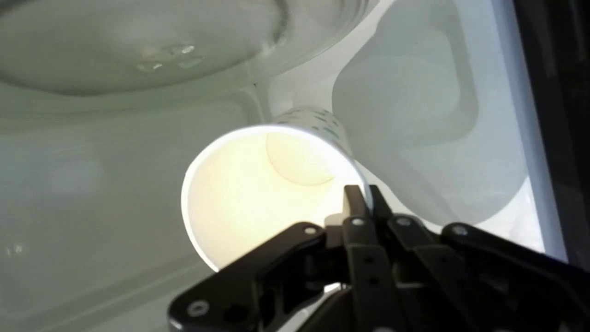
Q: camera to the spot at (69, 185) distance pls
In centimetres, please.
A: 34.2 cm
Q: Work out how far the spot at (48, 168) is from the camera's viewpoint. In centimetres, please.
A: 33.3 cm
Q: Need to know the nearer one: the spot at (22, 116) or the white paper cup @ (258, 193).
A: the white paper cup @ (258, 193)
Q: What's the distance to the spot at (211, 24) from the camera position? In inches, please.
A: 8.1 in
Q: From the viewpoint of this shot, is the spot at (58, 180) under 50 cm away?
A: yes
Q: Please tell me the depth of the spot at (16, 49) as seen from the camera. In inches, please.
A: 6.9 in
